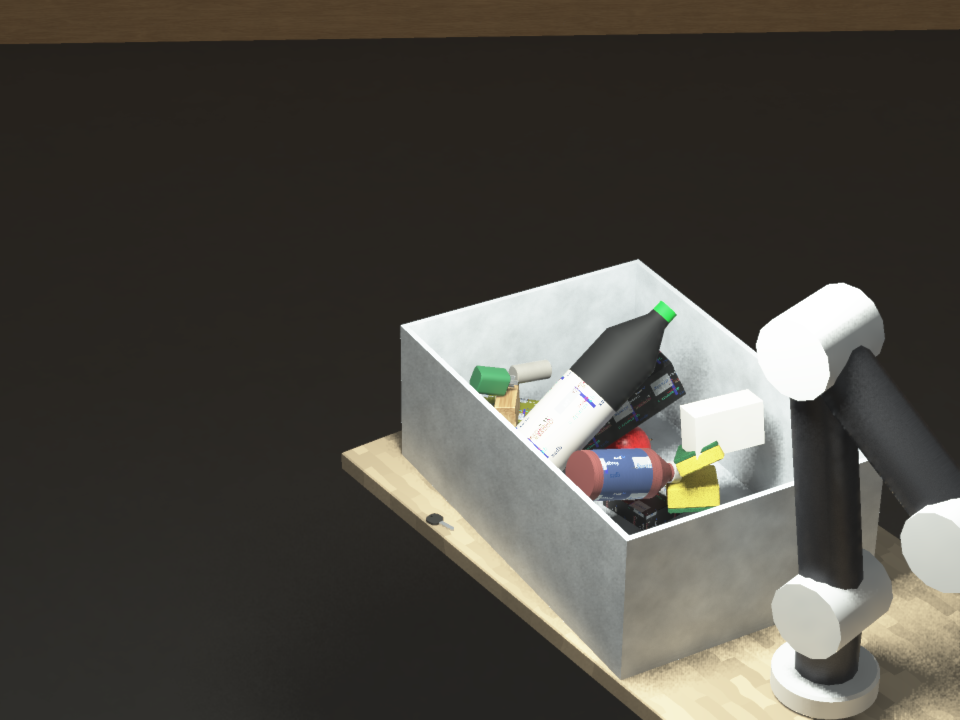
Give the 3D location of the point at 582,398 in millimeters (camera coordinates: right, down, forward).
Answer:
(139, 52, 3368)

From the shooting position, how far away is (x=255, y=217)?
594.3 centimetres

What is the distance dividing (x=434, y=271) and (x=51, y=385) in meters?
0.955

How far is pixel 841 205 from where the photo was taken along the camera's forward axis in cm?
601.6

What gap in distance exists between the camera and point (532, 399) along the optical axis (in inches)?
145.59

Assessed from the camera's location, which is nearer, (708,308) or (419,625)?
(419,625)

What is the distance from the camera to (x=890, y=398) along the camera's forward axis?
290.0cm

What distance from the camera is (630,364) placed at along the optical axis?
3371mm

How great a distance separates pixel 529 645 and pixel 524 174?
6.196ft

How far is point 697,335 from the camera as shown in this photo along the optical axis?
3573 millimetres

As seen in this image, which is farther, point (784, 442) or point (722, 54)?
point (722, 54)

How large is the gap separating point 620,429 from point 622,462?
0.153m

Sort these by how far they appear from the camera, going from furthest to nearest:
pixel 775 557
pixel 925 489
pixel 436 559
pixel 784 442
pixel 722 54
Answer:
pixel 722 54 > pixel 436 559 > pixel 784 442 > pixel 775 557 > pixel 925 489

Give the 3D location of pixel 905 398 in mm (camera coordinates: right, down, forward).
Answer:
(502, 45, 2919)

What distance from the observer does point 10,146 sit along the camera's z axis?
6260 millimetres

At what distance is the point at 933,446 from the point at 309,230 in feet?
10.379

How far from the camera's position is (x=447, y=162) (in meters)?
6.199

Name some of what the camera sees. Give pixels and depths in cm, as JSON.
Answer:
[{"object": "bottle", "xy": [620, 473], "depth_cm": 334.0}, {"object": "cylinder", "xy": [531, 371], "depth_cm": 352.7}]
